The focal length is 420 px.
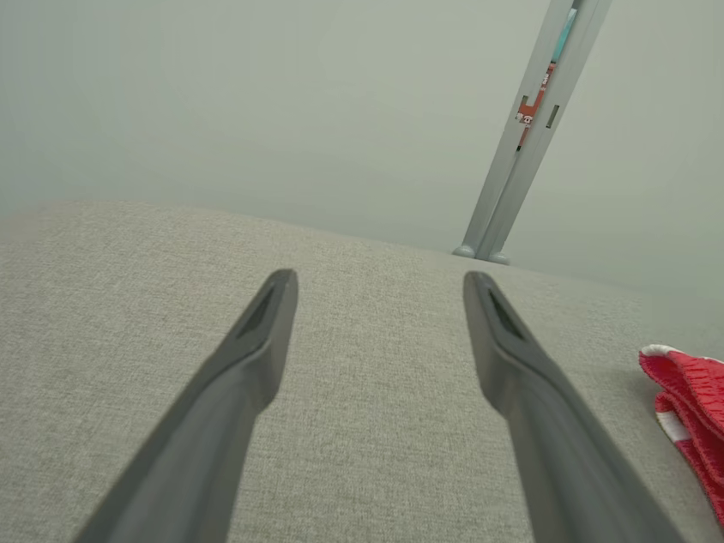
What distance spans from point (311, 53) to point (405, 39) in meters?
0.13

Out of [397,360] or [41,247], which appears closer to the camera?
[397,360]

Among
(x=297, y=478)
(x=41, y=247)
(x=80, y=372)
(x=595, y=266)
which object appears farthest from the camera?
(x=595, y=266)

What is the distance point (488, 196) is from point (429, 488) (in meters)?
0.58

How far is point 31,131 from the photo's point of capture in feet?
2.19

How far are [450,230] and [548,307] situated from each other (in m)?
0.38

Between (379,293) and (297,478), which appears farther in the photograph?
(379,293)

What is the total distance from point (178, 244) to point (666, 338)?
0.43 metres

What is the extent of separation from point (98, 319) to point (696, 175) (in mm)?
840

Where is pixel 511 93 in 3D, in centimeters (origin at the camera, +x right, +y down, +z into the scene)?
(22.3, -26.5, 61.1)

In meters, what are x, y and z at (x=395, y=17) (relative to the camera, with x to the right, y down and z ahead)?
(0.048, -0.350, 0.566)

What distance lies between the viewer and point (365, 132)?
65.0 centimetres

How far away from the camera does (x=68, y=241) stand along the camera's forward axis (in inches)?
12.69

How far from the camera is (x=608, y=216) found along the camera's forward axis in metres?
0.71

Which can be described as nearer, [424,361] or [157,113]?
[424,361]

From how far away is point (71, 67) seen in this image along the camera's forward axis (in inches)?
24.20

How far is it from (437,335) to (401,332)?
0.088 ft

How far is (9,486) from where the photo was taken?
171 millimetres

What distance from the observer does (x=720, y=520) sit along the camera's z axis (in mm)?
213

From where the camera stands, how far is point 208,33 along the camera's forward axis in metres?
0.59

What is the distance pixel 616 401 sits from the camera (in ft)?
0.90

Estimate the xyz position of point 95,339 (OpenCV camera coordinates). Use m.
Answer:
(-0.153, 0.039, 0.243)

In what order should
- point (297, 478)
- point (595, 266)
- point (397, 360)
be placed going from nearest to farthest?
point (297, 478) → point (397, 360) → point (595, 266)
